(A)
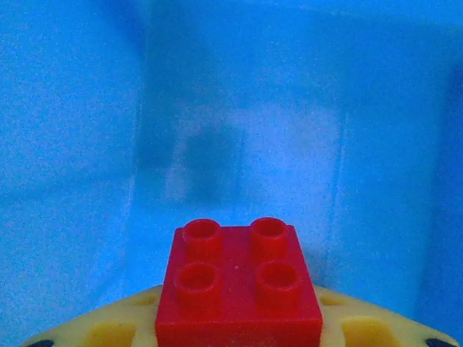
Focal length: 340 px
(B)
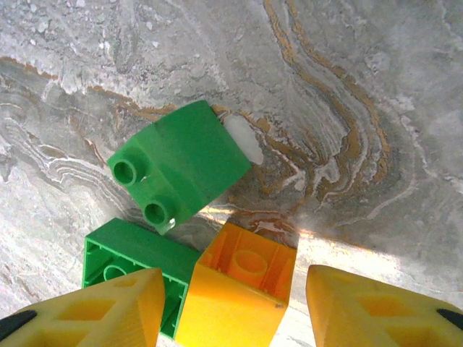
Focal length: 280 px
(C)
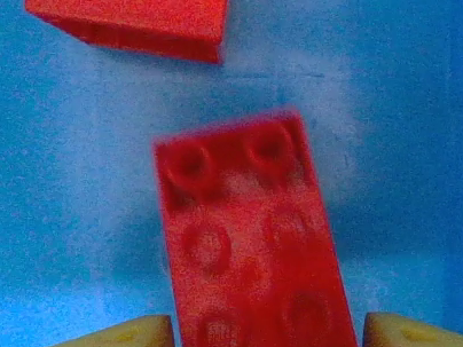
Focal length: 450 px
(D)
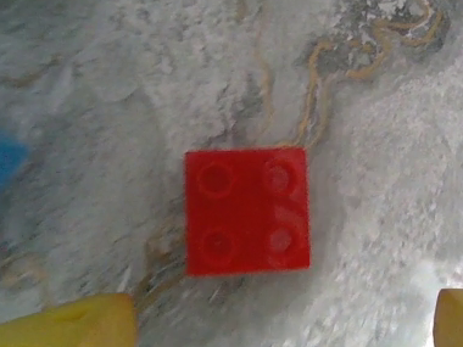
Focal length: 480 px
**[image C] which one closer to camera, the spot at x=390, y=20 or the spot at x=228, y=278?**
The spot at x=228, y=278

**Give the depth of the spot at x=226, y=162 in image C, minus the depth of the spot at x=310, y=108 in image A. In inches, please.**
-2.4 inches

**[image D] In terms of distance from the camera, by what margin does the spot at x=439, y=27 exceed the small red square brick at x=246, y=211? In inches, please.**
1.0 inches

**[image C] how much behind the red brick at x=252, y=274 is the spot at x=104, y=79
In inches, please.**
1.1 inches

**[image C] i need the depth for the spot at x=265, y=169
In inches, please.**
3.1 inches

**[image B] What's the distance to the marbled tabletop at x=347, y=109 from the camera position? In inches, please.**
3.7 inches

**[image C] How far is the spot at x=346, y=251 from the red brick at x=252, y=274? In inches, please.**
1.6 inches

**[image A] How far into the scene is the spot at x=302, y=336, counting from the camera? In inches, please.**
2.5 inches

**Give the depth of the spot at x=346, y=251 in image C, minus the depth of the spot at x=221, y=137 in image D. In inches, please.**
-1.3 inches

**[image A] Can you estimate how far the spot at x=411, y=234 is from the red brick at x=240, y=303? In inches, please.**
4.3 inches

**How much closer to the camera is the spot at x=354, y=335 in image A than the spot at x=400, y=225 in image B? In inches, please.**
1.1 inches

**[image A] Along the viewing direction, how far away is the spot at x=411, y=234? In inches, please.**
5.8 inches

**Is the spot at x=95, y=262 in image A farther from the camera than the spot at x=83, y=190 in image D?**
No

